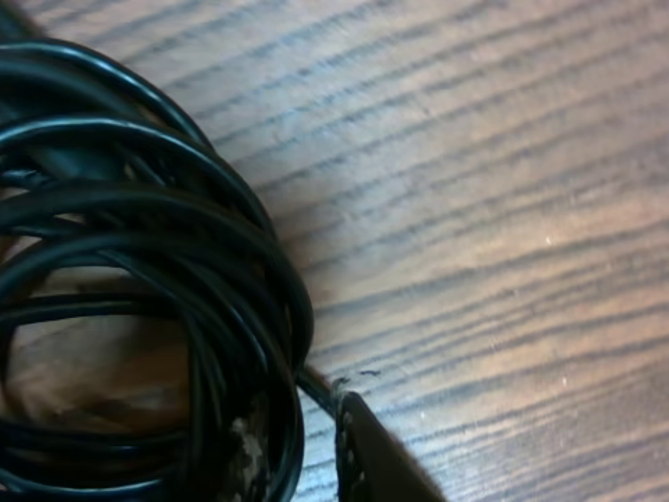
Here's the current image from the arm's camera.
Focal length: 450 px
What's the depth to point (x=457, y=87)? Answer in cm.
around 11.3 centimetres
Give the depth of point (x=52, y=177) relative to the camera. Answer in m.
around 0.094 metres
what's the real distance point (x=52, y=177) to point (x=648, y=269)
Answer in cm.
around 15.2 centimetres
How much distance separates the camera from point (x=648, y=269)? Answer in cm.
around 12.8 centimetres
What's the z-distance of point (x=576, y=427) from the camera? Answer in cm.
around 12.9 centimetres
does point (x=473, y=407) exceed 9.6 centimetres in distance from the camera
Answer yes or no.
yes
